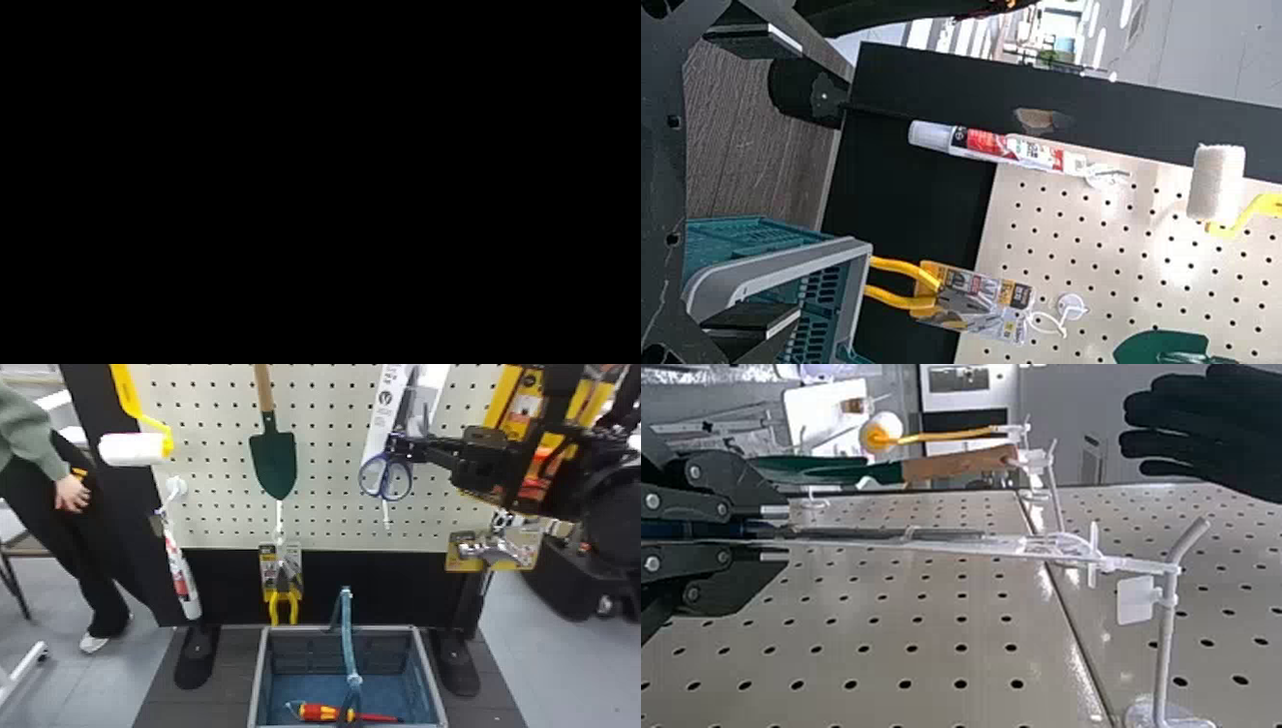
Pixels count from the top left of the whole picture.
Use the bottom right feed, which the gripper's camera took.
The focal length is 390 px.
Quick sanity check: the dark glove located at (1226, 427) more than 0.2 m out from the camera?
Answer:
yes
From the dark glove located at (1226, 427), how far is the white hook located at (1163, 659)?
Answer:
Around 0.190 m, point to point.
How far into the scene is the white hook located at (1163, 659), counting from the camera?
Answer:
Somewhere near 0.156 m.
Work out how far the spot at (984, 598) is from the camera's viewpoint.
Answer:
Approximately 0.283 m.
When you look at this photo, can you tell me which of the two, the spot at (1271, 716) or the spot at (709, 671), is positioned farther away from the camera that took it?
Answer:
It would be the spot at (709, 671).
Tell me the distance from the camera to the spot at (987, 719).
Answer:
Somewhere near 0.186 m.
